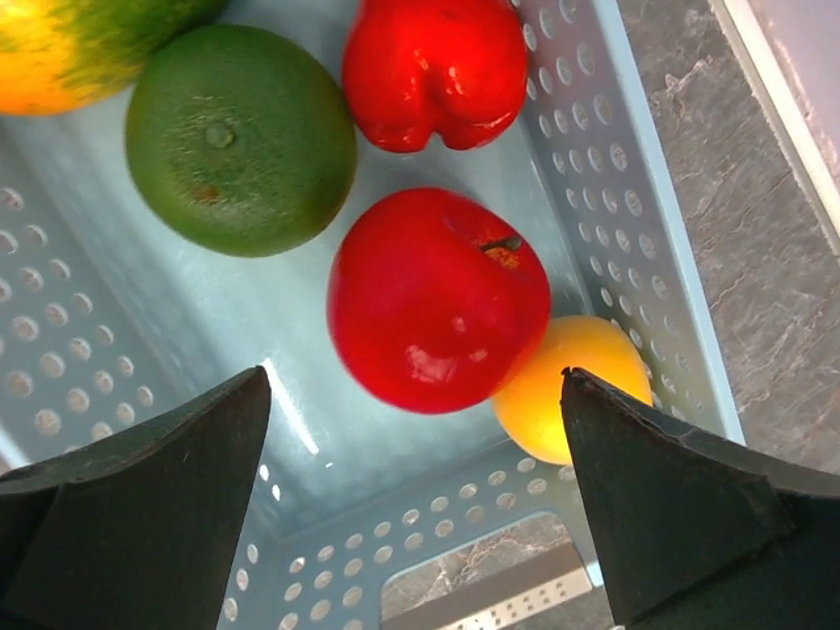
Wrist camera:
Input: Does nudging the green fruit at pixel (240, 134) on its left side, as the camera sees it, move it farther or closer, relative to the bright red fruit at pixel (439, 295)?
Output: Closer
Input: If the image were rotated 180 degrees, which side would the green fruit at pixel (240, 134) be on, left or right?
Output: Right
